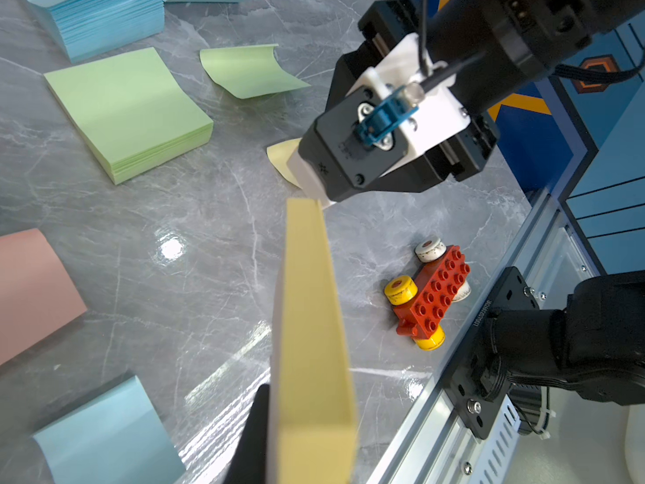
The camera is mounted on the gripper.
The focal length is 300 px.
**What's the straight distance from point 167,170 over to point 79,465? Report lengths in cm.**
17.2 centimeters.

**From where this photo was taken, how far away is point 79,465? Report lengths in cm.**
14.6 centimeters.

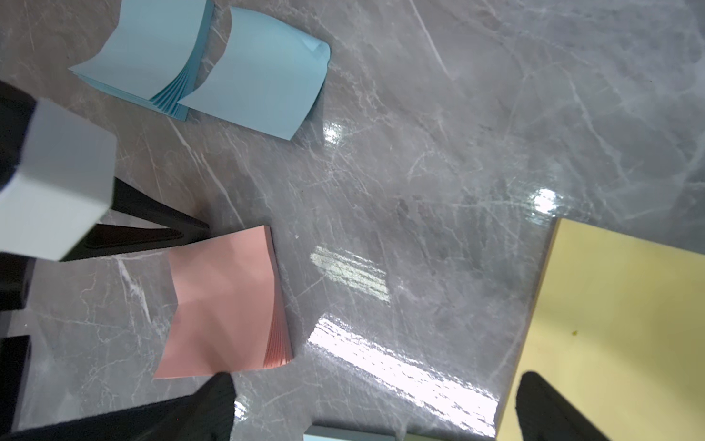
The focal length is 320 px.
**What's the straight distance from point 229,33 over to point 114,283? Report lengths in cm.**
19.1 centimeters.

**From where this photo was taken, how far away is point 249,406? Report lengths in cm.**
21.3 centimeters.

